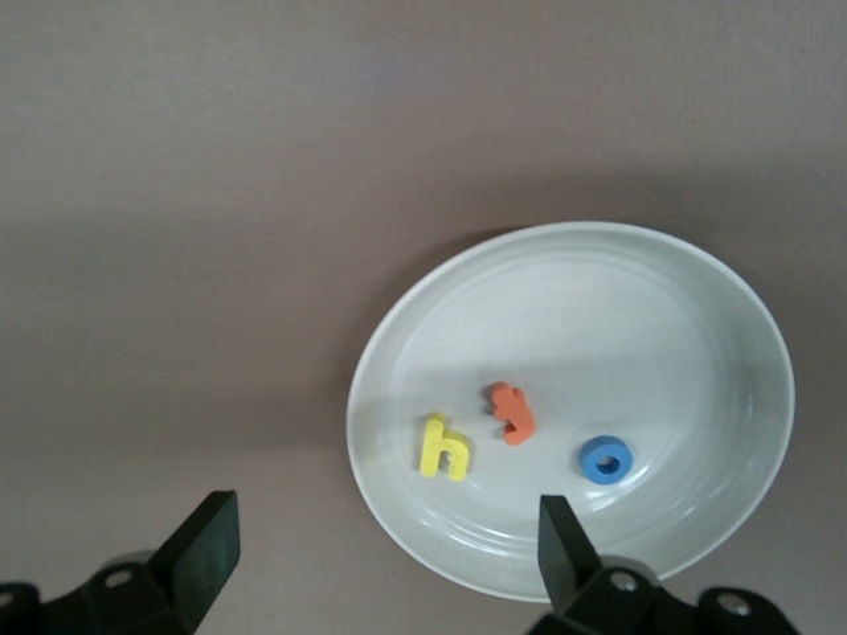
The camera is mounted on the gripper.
Prompt: Based on the hand-eye camera, up or down to aim at the beige plate at column 741, row 318?
Response: up

Prompt: Figure out whether the beige plate at column 741, row 318 lies left or right of the hand.
Response: right

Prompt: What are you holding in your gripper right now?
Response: I'm not holding anything; there is nothing between my gripper's fingers.

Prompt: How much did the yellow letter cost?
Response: I can't tell the yellow letter's price from a photo.

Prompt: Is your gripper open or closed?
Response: It's open.

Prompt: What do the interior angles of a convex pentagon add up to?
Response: The interior angles of a convex pentagon add up to 540 degrees.

